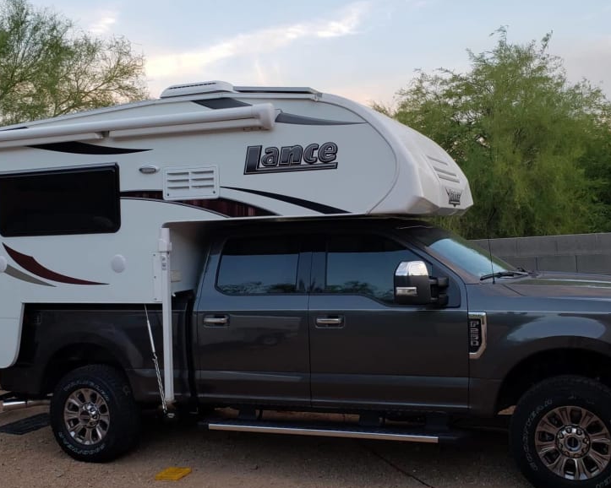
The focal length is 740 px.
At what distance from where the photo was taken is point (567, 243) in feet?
26.0

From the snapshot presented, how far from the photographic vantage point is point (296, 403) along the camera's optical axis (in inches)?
229

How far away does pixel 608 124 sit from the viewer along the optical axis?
1713 centimetres

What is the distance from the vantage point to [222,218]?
5.99m

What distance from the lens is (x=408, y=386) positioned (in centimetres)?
545

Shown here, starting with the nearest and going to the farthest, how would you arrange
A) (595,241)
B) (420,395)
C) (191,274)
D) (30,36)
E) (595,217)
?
(420,395) → (191,274) → (595,241) → (30,36) → (595,217)

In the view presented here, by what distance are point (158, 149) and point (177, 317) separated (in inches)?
55.5

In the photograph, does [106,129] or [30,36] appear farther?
[30,36]

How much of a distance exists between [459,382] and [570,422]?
79 centimetres

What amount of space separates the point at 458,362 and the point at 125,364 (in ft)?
9.26

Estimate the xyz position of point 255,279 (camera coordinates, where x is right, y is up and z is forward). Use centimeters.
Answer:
(-41, -29, 610)

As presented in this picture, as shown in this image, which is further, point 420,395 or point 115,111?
point 115,111

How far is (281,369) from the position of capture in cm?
584

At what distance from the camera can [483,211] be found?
560 inches

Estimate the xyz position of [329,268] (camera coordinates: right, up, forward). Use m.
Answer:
(0.19, -0.20, 5.86)

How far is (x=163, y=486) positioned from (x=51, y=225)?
2490 millimetres

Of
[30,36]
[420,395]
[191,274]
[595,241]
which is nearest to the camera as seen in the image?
[420,395]

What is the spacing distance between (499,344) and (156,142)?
324cm

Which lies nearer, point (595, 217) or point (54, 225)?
point (54, 225)

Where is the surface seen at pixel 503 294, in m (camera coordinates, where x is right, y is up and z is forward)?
(1.42, -0.36, 5.29)

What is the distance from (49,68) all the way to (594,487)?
1157cm

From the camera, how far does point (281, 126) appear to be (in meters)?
5.85

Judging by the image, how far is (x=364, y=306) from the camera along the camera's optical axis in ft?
18.4
